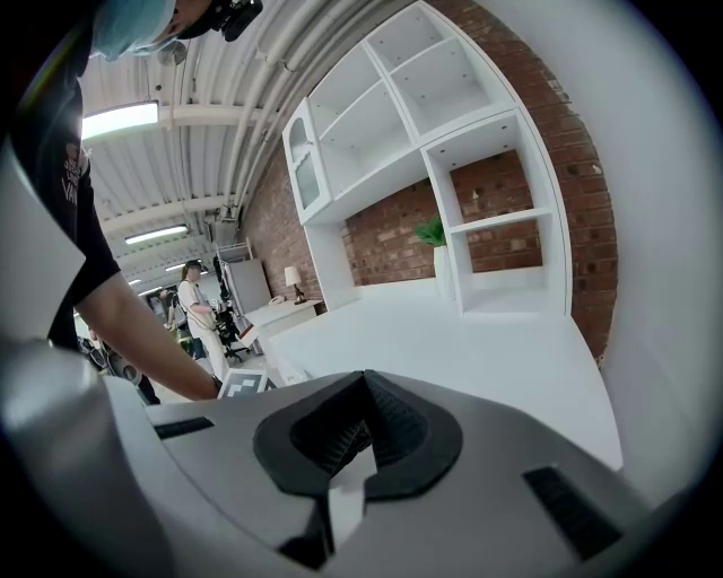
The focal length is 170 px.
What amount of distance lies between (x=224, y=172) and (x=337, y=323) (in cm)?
305.0

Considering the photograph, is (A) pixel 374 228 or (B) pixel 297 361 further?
(A) pixel 374 228

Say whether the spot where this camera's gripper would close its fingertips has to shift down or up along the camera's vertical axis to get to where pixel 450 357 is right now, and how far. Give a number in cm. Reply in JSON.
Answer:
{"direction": "down", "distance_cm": 9.0}

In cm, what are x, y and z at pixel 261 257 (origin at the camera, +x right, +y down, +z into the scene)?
(-171.8, -50.1, 262.7)

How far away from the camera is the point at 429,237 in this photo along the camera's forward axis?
57.4 centimetres

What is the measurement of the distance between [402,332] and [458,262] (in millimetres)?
257

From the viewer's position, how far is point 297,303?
65.11 inches

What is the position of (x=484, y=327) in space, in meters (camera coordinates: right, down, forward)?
(0.300, 0.101, 0.366)

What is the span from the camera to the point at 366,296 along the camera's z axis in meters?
1.061

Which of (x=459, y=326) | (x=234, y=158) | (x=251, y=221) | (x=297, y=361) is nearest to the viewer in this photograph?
(x=459, y=326)

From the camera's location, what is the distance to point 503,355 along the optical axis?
0.257 m

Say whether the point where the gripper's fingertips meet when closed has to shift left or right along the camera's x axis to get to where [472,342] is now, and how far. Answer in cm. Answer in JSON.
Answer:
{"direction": "right", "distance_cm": 25.0}

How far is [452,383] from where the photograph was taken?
0.245 metres

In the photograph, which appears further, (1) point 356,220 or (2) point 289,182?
(2) point 289,182

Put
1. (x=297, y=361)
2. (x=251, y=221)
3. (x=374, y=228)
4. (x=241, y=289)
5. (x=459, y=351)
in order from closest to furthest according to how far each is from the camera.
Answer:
(x=459, y=351) → (x=297, y=361) → (x=374, y=228) → (x=241, y=289) → (x=251, y=221)

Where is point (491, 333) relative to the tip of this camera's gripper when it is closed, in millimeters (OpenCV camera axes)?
(304, 54, 226)

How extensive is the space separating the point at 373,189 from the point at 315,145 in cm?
35.6

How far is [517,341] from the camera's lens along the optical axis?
271 mm

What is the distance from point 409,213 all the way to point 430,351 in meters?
0.670

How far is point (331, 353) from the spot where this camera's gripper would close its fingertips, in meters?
0.397

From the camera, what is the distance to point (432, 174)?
39.9 centimetres

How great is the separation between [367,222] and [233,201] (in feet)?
9.097

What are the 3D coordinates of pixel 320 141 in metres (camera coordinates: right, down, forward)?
(-0.198, -0.678, 0.639)

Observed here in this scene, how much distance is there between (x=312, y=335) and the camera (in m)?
0.657

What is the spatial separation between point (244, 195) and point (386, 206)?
2.711 m

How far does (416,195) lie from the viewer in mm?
734

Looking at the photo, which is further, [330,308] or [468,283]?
[330,308]
